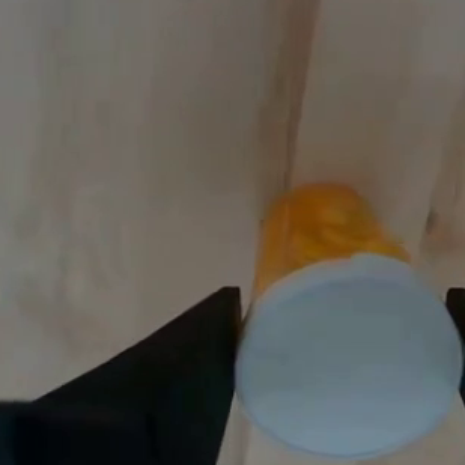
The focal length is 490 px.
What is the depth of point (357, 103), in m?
0.146
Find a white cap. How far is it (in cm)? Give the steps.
Position in the image: (351, 348)
Opposite edges: (245, 410), (446, 310)
Apparent span = sqrt((446 - 245)**2 + (410 - 310)**2) = 225 px
Actual span ~ 4.2 cm
Distance from the camera = focal length * actual span / apparent span = 490 * 4.2 / 225 = 9.1 cm
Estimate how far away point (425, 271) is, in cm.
17.2
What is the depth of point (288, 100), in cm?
14.4
